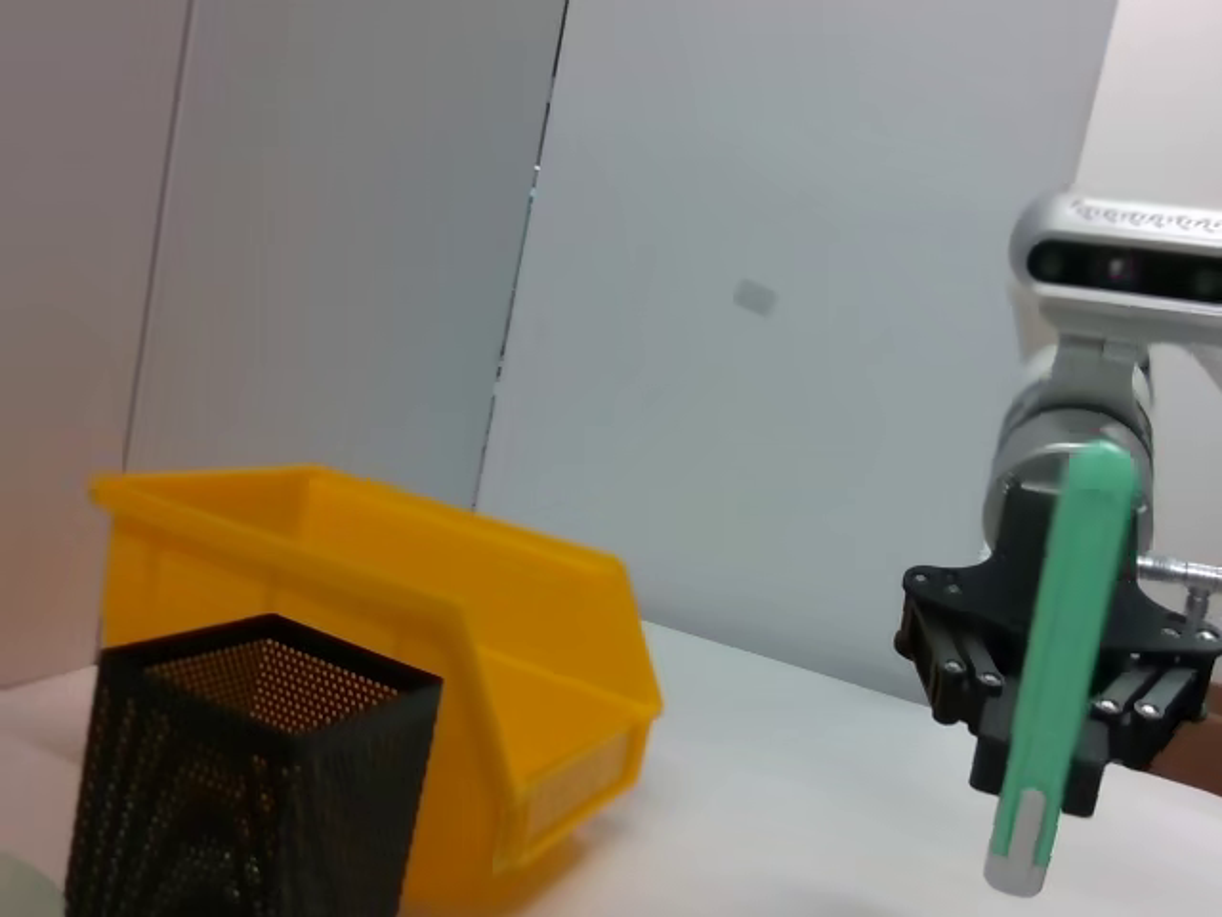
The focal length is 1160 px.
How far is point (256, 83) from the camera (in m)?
0.63
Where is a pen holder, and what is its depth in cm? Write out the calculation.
Pixel: (251, 784)
Endpoints: (83, 766), (428, 766)
Span in the image = 428 - 83 = 345 px
Real span ≈ 9.9 cm
Depth = focal length * real span / span in the image = 1160 * 9.9 / 345 = 33.3 cm
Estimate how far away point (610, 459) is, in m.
0.95
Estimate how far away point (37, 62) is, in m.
0.50
